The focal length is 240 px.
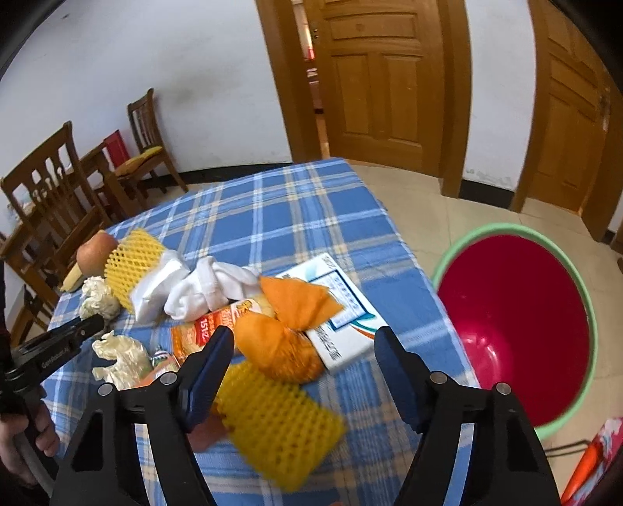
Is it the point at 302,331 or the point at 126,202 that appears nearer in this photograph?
the point at 302,331

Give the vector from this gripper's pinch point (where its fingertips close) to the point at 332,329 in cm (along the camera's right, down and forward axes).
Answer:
(1.7, 0.5, 2.7)

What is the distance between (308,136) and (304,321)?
1.389m

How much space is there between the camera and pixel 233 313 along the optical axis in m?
0.174

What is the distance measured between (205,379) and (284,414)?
0.200ft

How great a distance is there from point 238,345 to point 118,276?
16.6 centimetres

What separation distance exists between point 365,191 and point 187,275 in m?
0.233

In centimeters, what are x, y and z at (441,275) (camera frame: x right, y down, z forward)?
(13.9, 1.0, 22.0)

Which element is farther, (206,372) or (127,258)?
(127,258)

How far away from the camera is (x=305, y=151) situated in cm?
130.0

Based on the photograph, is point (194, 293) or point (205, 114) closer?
point (194, 293)

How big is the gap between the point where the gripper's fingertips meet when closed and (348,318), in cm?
4.1

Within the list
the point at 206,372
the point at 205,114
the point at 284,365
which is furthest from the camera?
the point at 205,114

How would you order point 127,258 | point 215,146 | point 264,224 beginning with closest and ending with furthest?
point 127,258 < point 264,224 < point 215,146

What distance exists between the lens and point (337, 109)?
1.317 m

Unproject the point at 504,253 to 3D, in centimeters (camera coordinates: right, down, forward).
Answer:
(25.8, -1.6, 23.5)

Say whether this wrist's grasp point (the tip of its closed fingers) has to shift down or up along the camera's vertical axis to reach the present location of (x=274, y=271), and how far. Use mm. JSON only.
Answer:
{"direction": "up", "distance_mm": 32}

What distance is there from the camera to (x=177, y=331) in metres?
0.182

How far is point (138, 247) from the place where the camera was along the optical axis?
203mm

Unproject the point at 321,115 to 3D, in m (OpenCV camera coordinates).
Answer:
(0.115, -1.123, 1.537)

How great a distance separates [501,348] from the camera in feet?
1.046

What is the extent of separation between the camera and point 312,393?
0.146 metres

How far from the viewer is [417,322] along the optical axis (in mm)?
166

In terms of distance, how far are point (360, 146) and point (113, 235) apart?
4.865ft

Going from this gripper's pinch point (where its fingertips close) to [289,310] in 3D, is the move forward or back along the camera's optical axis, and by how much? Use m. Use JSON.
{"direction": "forward", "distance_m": 0.024}

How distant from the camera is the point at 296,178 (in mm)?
346

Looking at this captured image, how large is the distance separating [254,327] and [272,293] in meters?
0.028
